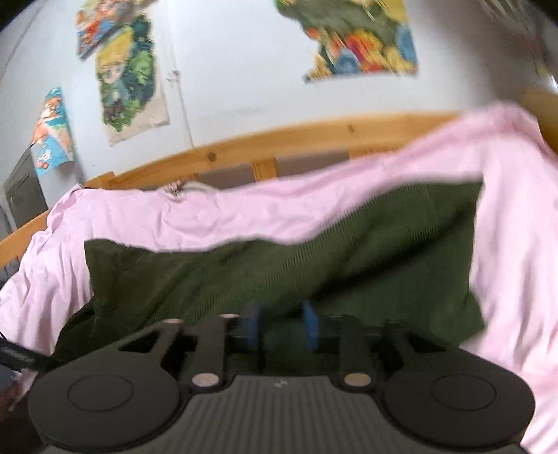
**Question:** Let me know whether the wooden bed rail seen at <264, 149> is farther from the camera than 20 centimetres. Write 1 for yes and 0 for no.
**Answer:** 1

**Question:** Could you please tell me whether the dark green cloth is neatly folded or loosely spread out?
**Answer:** Loosely spread out

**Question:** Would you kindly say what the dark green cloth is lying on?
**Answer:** The dark green cloth is lying on pink fabric.

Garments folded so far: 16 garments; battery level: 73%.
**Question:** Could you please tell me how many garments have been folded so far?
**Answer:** 16 garments

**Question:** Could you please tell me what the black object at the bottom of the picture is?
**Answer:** It appears to be part of the robot's gripper, with two rounded black sections.

